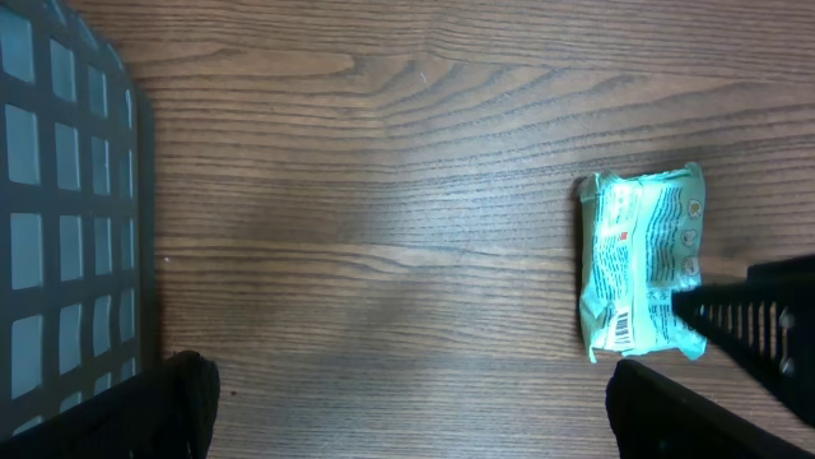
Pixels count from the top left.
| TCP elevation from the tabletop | 173 millimeters |
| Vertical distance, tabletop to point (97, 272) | 80 millimeters |
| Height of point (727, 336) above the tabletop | 69 millimeters |
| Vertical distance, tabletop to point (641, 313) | 21 millimeters |
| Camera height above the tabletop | 268 millimeters |
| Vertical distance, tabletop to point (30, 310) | 120 millimeters |
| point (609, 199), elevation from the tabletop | 25 millimeters |
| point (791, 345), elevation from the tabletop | 96 millimeters |
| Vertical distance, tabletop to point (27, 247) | 120 millimeters |
